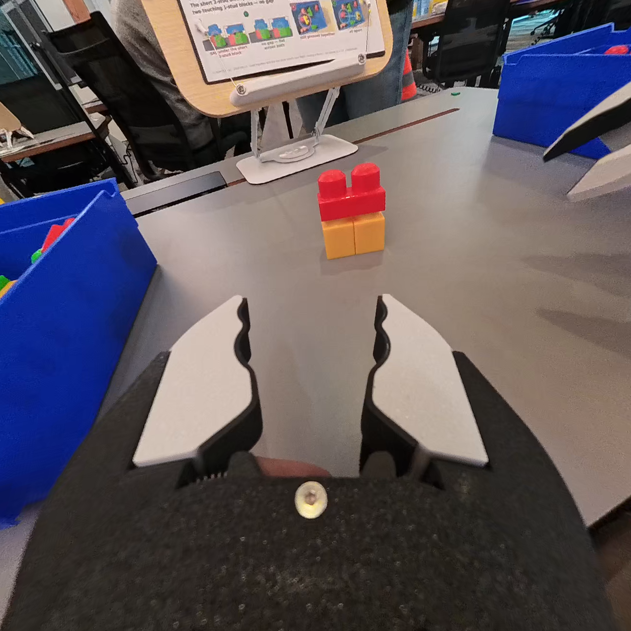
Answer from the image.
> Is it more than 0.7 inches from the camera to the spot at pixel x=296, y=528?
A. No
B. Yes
B
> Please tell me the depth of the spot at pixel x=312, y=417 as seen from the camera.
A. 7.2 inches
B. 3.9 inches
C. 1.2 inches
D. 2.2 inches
A
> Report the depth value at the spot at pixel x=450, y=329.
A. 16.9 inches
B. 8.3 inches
B
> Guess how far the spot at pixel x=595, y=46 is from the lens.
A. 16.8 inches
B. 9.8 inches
A
